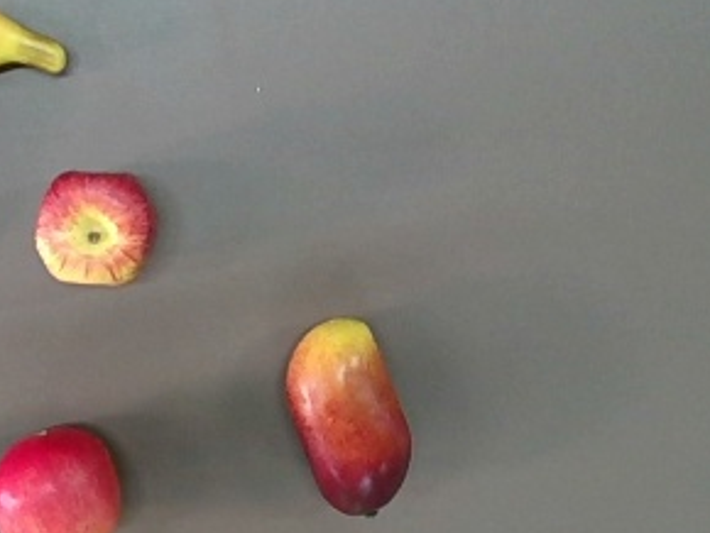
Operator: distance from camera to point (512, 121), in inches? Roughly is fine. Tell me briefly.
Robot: The estimated depth of point (512, 121) from the camera is 23 inches.
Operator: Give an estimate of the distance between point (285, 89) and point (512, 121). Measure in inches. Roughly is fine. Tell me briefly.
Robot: The distance separating point (285, 89) and point (512, 121) is roughly 5 inches.
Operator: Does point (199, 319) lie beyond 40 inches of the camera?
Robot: no
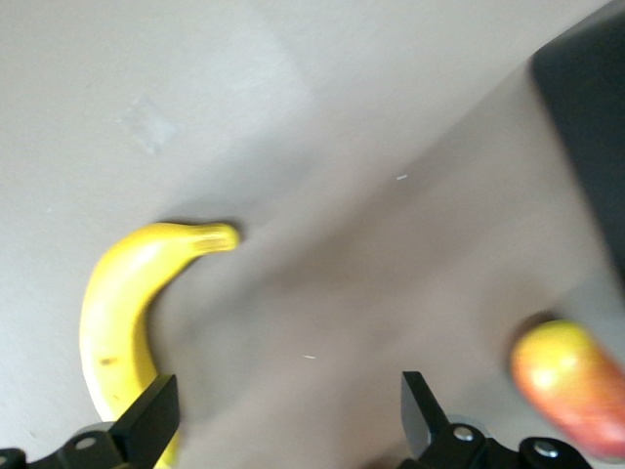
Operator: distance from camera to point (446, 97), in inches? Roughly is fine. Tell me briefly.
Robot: The estimated depth of point (446, 97) from the camera is 9 inches.
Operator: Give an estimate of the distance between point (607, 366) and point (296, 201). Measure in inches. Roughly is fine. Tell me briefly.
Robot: The distance separating point (607, 366) and point (296, 201) is roughly 9 inches.
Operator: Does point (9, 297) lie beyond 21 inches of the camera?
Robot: no
